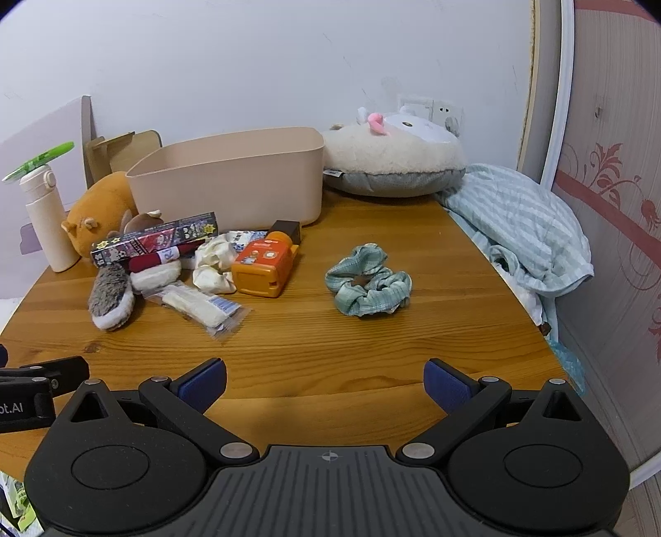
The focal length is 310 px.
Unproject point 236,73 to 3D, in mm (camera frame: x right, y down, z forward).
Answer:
(-213, -489, 548)

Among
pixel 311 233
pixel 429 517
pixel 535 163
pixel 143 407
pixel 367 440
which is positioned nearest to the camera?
pixel 429 517

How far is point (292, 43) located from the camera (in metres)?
0.517

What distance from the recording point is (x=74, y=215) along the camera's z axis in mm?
335

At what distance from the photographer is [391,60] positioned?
0.561 m

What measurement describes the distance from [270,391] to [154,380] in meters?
0.159

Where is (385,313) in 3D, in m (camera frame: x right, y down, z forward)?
(0.055, 0.023, 0.306)

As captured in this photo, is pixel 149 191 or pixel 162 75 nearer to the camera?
pixel 149 191

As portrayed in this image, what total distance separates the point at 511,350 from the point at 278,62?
69.7 cm

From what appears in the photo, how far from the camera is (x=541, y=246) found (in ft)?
1.398

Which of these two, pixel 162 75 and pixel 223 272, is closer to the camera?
pixel 223 272

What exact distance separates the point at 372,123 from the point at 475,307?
31.0cm

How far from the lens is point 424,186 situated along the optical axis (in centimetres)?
46.7

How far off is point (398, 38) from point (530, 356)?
700mm

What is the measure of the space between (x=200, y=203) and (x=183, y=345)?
202mm

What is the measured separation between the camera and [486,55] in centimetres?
54.0

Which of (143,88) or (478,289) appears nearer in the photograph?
(478,289)

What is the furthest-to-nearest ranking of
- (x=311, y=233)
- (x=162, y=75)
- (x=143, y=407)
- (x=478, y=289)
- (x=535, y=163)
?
(x=535, y=163) > (x=162, y=75) > (x=311, y=233) > (x=478, y=289) > (x=143, y=407)

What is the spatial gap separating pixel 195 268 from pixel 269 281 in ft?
0.396

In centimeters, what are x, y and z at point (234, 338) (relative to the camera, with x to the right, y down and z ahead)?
(-9.0, 4.5, 27.9)

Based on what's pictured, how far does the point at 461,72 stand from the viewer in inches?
22.67

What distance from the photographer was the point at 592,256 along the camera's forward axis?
1.752 feet

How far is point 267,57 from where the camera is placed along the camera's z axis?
0.533 metres
